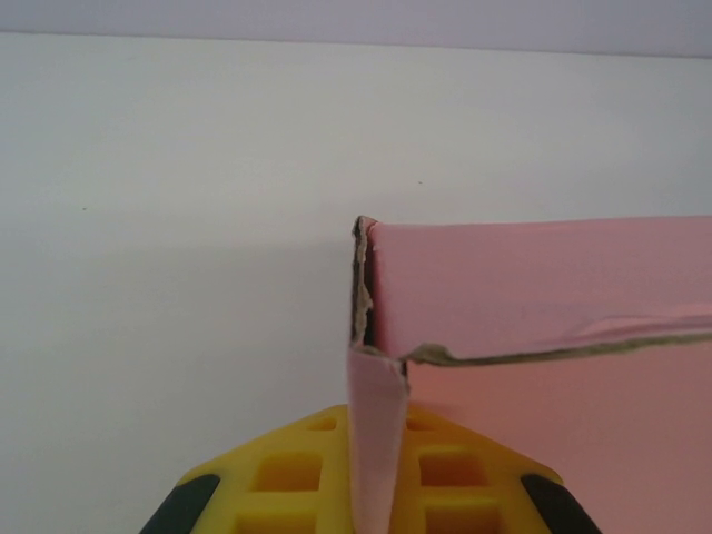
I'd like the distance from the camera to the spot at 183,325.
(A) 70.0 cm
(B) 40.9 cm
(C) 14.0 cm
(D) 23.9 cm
(D)
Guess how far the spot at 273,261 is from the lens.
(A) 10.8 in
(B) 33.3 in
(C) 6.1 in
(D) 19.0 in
(A)
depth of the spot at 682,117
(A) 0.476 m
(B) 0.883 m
(A)
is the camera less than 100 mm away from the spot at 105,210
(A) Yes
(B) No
(B)
